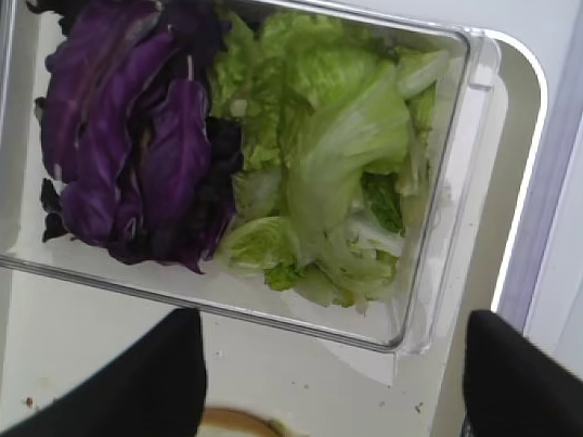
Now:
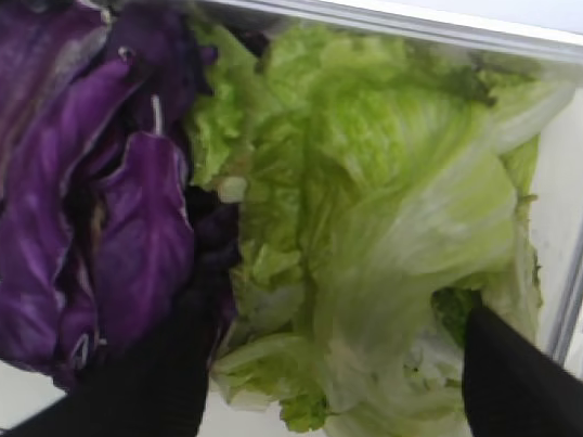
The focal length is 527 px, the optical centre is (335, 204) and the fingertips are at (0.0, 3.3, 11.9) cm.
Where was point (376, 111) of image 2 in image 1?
[327, 65]
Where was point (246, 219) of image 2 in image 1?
[246, 128]
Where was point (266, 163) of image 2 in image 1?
[259, 90]
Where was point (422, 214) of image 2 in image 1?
[350, 118]
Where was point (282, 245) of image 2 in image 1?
[268, 145]
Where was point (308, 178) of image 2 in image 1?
[285, 104]
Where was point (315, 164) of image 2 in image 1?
[289, 96]
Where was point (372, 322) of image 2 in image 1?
[322, 189]
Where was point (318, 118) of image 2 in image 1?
[291, 68]
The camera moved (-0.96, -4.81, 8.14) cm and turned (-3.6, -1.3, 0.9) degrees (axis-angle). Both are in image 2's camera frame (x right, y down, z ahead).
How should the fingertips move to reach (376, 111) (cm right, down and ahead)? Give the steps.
Same point in image 1: (327, 65)
Lens distortion: small
Without the rotation = (327, 65) rotated by (3.6, 1.3, -0.9) degrees = (336, 29)
Shift in y = 29 - 111 = -82 px
Pixels from centre = 29 - 204 = -175 px
Depth = (focal length * move down - pixels from centre * move ahead) / shift = (527 * (-4.81) - (-175) * 8.14) / (-82) = (-2534.87 - (-1424.5)) / (-82) = -1110.37 / (-82) = 13.5 cm
Right of the camera = (x - centre x) * depth / focal length = (376 - 335) * 13.5 / 527 = 1.1 cm
Down from the camera = (y - centre y) * depth / focal length = (111 - 204) * 13.5 / 527 = -2.4 cm
From the fingertips = (right, down, depth) - fingertips = (1.1, -2.4, 13.5) - (0.0, 3.3, 11.9) = (1.1, -5.7, 1.6) cm
Between the fingers? no
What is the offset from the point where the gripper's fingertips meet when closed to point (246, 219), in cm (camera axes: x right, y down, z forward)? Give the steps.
Same point in image 1: (246, 128)
Lens distortion: small
Without the rotation = (246, 128) rotated by (3.6, 1.3, -0.9) degrees = (256, 96)
Shift in y = 96 - 219 = -123 px
Pixels from centre = 96 - 204 = -108 px
Depth = (focal length * move down - pixels from centre * move ahead) / shift = (527 * (-4.81) - (-108) * 8.14) / (-123) = (-2534.87 - (-879.12)) / (-123) = -1655.75 / (-123) = 13.5 cm
Right of the camera = (x - centre x) * depth / focal length = (246 - 335) * 13.5 / 527 = -2.3 cm
Down from the camera = (y - centre y) * depth / focal length = (219 - 204) * 13.5 / 527 = 0.4 cm
From the fingertips = (right, down, depth) - fingertips = (-2.3, 0.4, 13.5) - (0.0, 3.3, 11.9) = (-2.3, -2.9, 1.6) cm
Between the fingers? no
